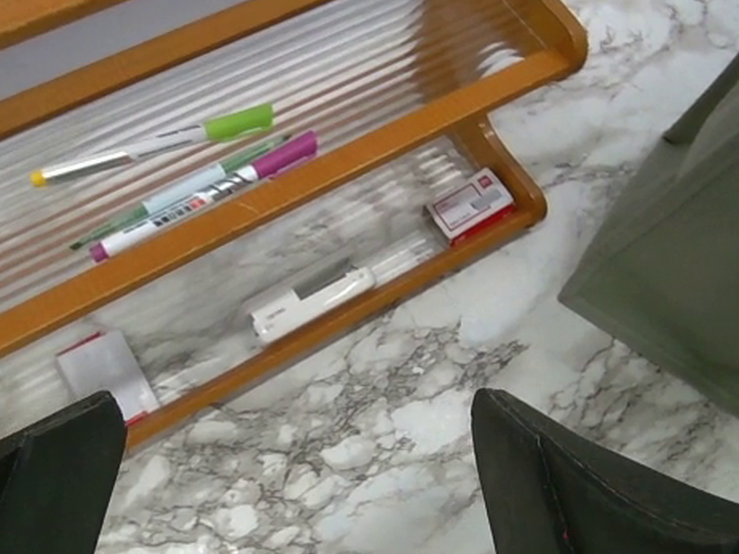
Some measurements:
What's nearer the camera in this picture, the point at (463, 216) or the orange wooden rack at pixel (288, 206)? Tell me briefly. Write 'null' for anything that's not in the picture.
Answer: That's the orange wooden rack at pixel (288, 206).
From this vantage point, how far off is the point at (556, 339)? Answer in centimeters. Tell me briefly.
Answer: That's 51.1 centimeters.
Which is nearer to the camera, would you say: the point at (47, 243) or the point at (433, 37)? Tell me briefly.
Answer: The point at (47, 243) is closer.
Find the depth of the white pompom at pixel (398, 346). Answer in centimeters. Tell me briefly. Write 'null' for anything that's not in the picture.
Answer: null
